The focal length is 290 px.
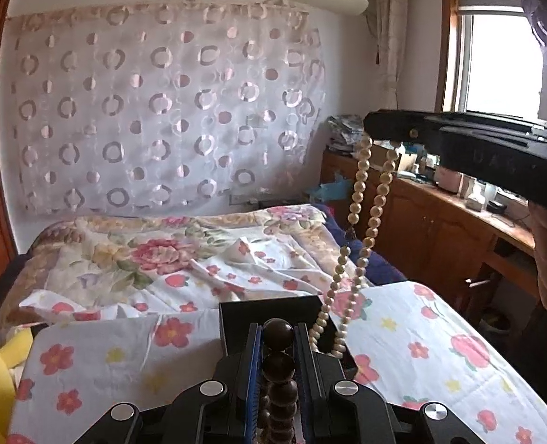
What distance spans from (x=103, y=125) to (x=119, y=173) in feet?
1.181

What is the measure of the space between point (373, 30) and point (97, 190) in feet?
8.194

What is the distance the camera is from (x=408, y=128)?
0.147m

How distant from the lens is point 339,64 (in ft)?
6.808

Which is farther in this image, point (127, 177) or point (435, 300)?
point (127, 177)

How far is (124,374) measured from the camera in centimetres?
27.4

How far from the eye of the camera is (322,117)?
2.202 m

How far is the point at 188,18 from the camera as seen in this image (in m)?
1.546

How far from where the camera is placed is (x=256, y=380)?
0.281 feet

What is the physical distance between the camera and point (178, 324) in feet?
1.202

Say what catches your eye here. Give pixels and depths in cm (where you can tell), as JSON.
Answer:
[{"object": "black jewelry box", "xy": [241, 323], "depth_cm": 34.1}, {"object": "dark brown bead bracelet", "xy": [279, 391]}, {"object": "wooden counter", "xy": [443, 231], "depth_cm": 135.6}, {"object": "bed", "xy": [165, 260], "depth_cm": 101.2}, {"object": "long cream bead necklace", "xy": [371, 232]}]

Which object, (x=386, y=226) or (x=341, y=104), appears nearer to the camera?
(x=386, y=226)

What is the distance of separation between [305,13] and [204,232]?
5.963ft

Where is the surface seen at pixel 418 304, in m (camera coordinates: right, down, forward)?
(0.258, 0.139, 0.455)

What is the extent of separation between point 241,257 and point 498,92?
191.4cm

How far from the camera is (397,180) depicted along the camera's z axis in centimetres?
165.0

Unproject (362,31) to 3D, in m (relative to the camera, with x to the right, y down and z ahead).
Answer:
(0.731, -1.647, 2.015)

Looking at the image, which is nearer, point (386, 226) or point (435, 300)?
point (435, 300)
